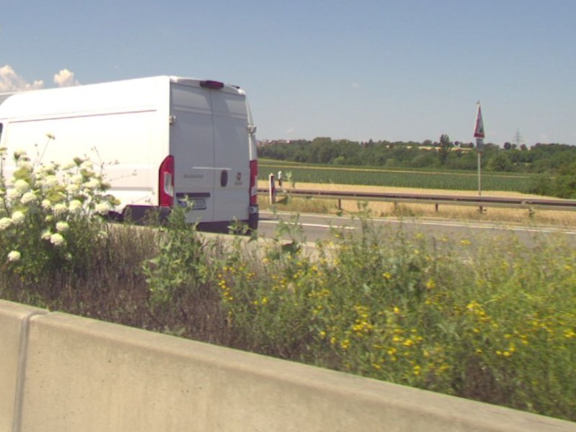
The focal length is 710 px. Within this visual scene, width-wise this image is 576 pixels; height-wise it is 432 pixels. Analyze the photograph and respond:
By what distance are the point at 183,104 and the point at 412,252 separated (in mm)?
6467

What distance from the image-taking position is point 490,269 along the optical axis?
37.1 feet

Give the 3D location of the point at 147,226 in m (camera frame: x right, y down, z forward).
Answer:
(-1.70, 0.13, 8.52)

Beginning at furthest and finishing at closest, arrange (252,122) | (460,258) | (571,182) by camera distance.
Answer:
(571,182) > (460,258) > (252,122)

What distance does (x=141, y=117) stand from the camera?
8658 mm

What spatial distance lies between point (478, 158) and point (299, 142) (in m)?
15.2

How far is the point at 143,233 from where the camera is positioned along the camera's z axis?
8526 millimetres

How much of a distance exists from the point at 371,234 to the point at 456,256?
9.59m

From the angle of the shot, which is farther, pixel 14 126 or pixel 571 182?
pixel 571 182

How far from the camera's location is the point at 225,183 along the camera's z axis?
7963 millimetres

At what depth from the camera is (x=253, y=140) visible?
801 centimetres

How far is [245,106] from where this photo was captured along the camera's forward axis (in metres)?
7.86

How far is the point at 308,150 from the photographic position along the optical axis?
910cm

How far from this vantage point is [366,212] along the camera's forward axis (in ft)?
12.5

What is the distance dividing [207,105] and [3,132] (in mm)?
15096

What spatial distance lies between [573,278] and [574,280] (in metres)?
0.29

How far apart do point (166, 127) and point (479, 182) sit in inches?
642

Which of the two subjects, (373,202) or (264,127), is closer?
(373,202)

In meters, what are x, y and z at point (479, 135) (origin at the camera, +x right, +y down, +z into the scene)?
(5.69, -2.46, 22.97)

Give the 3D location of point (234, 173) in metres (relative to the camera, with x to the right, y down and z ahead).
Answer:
(-0.59, -0.45, 7.85)

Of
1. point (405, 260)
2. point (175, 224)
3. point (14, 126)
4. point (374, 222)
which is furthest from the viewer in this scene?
point (14, 126)

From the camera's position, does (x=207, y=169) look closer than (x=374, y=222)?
No

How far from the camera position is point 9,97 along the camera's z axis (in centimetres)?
2036
